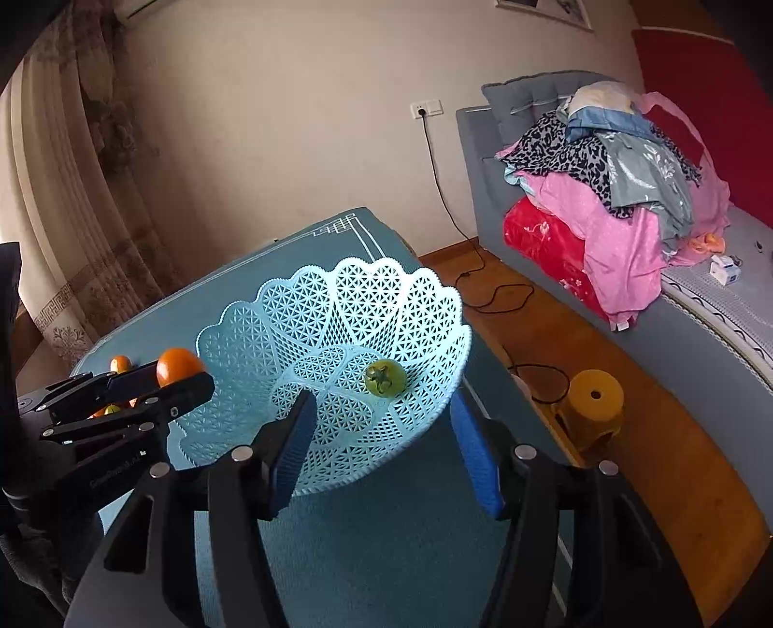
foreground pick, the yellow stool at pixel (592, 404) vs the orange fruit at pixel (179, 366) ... The orange fruit.
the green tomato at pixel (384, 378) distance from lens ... 19cm.
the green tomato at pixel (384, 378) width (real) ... 3cm.
